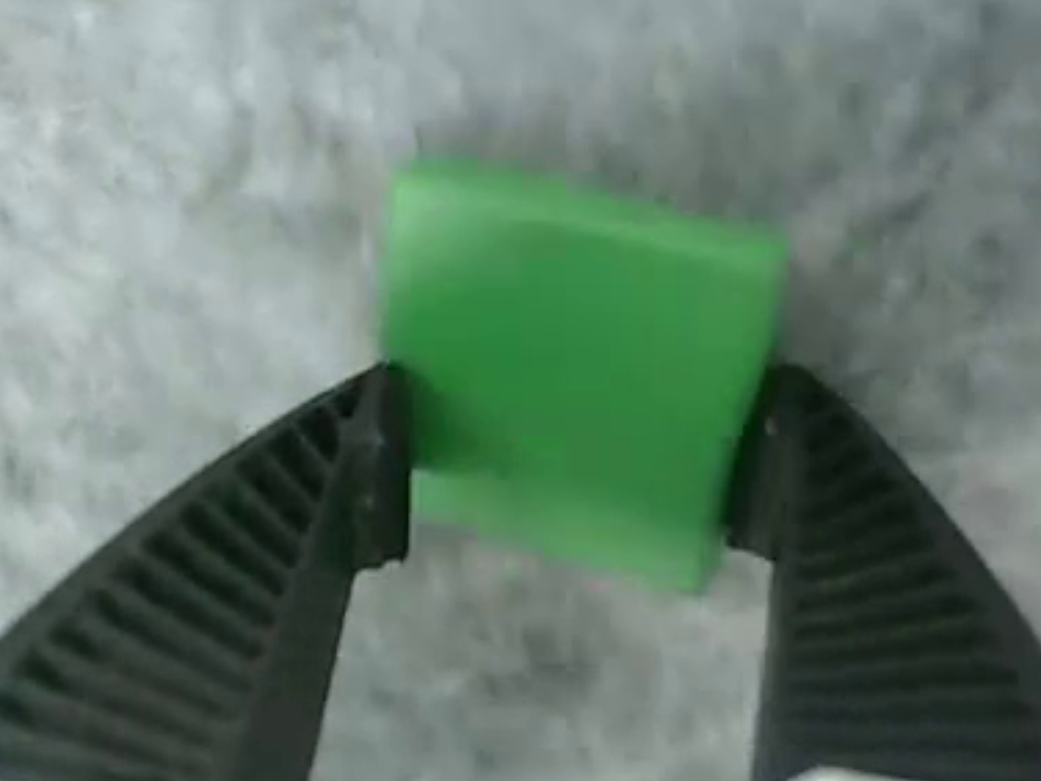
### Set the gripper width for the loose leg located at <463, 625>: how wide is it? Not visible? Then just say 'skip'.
skip

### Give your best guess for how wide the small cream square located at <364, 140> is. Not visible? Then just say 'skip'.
skip

